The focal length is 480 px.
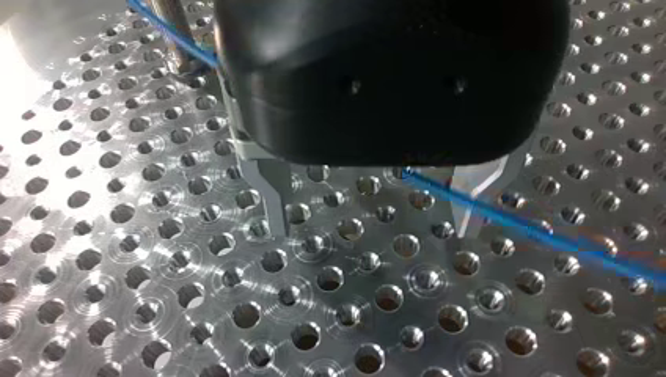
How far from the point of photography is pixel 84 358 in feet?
0.477

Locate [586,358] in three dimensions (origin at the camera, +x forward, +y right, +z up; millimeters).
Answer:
(141, 73, -46)

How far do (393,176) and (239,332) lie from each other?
7.8 centimetres

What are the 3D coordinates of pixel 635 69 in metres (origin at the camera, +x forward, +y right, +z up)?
(0.205, 0.127, 0.057)

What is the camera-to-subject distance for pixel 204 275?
6.28 inches

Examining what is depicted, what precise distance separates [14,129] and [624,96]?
0.255 m

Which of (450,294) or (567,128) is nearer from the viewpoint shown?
(450,294)

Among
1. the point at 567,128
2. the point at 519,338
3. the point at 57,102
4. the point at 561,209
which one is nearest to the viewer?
the point at 519,338

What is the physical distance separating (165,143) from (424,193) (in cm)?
10.6

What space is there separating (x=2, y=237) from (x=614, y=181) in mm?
222

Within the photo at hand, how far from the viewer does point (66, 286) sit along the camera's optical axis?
160 millimetres

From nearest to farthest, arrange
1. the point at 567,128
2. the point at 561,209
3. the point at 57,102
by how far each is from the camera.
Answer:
the point at 561,209
the point at 567,128
the point at 57,102

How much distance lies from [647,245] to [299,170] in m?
0.122

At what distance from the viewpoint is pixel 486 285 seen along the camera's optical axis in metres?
0.152

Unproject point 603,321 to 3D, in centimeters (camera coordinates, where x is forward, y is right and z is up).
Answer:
(14.4, 8.0, -3.5)

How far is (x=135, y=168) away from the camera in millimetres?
187

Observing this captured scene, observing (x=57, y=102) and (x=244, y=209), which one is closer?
(x=244, y=209)

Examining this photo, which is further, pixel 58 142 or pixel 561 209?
pixel 58 142

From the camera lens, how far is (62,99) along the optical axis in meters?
0.212

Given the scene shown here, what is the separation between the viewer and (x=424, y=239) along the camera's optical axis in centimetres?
16.3

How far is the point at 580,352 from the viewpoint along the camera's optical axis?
0.458ft

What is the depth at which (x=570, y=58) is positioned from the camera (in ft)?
0.691

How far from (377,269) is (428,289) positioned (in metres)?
0.017
